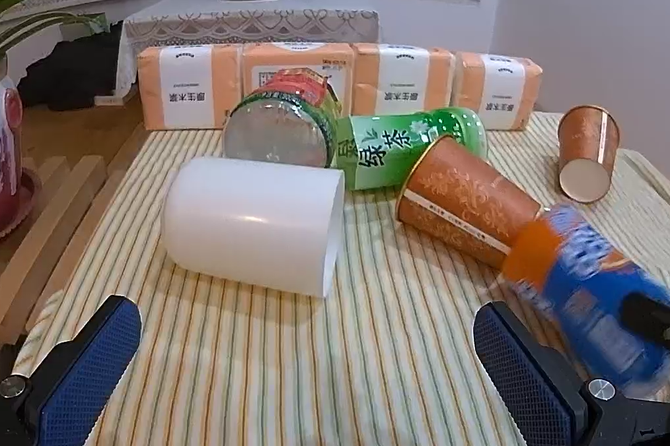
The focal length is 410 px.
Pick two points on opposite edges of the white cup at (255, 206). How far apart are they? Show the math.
Actual size ≈ 6.8 cm
Opposite edges: (244, 282), (262, 162)
Size in pixels = sqrt((262 - 244)^2 + (282 - 162)^2) = 121 px
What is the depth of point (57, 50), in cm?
127.0
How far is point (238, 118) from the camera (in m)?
0.291
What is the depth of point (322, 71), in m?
0.398
